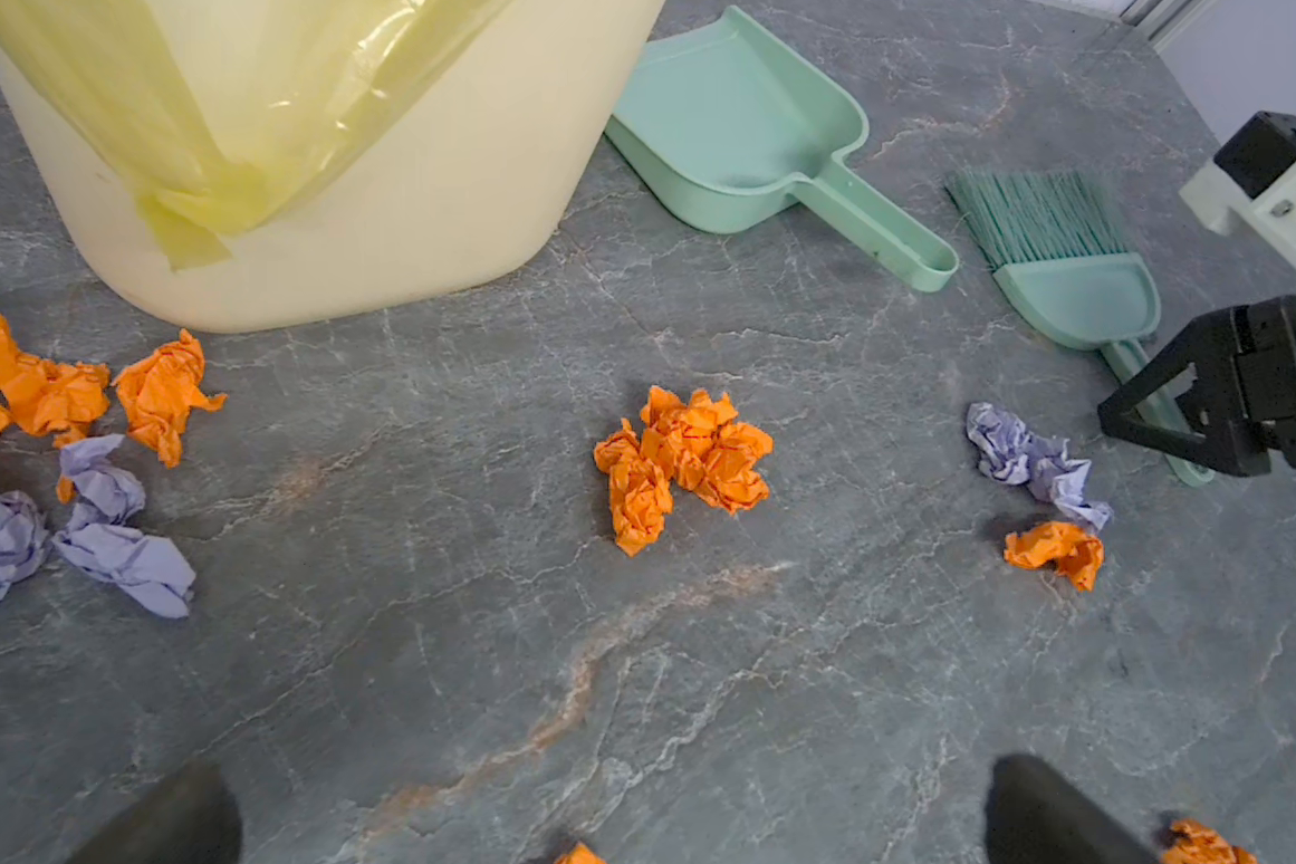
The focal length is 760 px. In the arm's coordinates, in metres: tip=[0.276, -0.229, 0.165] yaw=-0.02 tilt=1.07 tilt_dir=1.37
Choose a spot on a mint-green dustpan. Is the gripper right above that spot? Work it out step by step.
Mint-green dustpan: at (738, 131)
Going straight down, the gripper lands at: (412, 861)
Gap right in the picture ≈ 0.136 m
Gap up in the picture ≈ 0.323 m
Picture right, in the arm's axes = (cos(yaw), sin(yaw)) = (cos(-0.02), sin(-0.02)) = (1.000, -0.020)
Picture up, in the arm's axes = (-sin(yaw), cos(yaw)) = (0.020, 1.000)
Move = gap right × picture right + gap up × picture up = 0.136 × (1.000, -0.020) + 0.323 × (0.020, 1.000) = (0.142, 0.320) m
New position = tip + move = (0.276, -0.229) + (0.142, 0.320) = (0.418, 0.091) m
Distance to move = √(0.142² + 0.320²) = 0.350 m
Lined up (within 0.02 m)? 0.350 ≥ 0.02, so no
